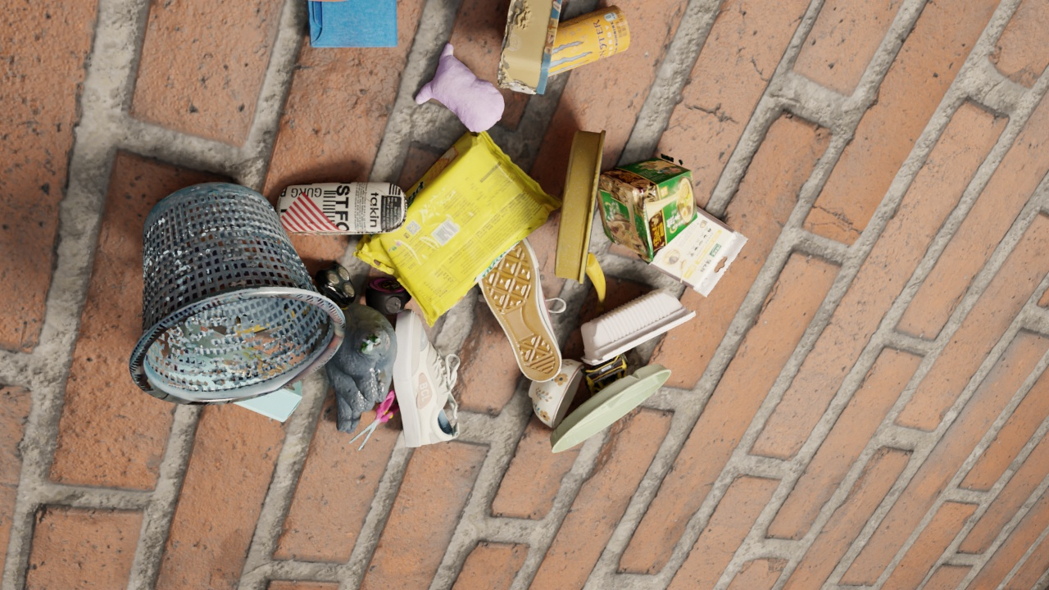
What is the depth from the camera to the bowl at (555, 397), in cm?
119.3
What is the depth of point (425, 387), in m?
1.06
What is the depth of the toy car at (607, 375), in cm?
119.6
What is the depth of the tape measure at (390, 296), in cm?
103.7
